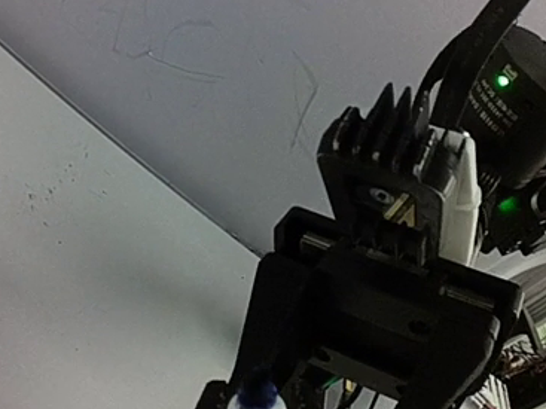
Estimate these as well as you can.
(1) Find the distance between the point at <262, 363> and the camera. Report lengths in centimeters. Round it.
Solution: 17 cm.
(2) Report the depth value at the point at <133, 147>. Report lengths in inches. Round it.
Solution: 25 in.
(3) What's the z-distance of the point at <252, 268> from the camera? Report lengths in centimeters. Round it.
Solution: 65 cm.
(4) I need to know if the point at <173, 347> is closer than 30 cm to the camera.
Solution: No.
